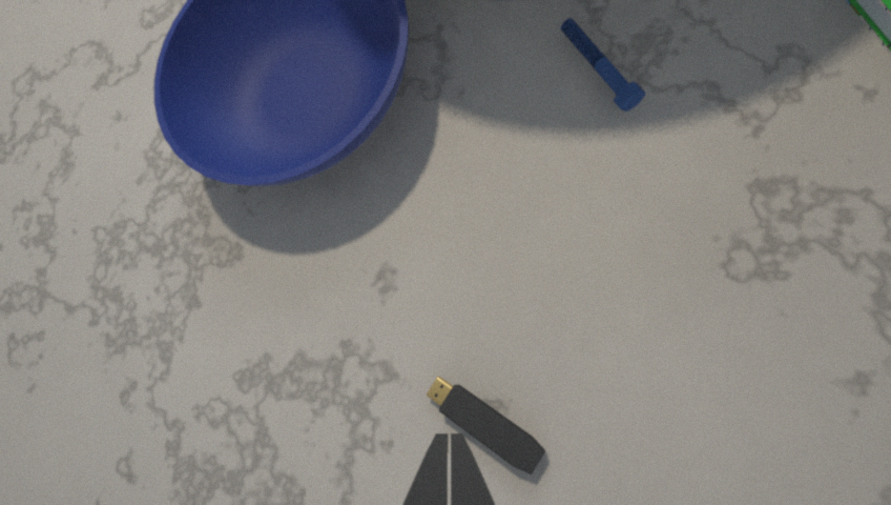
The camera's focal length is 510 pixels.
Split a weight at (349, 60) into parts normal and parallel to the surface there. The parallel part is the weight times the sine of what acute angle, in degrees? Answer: Around 0 degrees
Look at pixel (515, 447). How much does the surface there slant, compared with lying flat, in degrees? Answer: Around 0 degrees
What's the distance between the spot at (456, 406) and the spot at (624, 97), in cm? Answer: Around 12.5 centimetres
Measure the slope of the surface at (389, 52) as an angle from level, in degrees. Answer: Around 44 degrees
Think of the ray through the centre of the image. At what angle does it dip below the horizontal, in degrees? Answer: Around 70 degrees
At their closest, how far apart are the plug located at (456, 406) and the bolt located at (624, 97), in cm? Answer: Around 11.6 centimetres
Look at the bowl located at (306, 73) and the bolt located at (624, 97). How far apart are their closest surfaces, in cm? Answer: Around 6.0 centimetres
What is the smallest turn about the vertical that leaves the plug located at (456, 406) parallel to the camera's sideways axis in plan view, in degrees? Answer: Around 34 degrees
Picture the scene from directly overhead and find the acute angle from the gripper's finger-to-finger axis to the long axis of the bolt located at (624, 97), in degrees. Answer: Around 59 degrees
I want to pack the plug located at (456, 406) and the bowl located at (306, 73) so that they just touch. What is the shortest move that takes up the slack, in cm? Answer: Around 8.6 centimetres
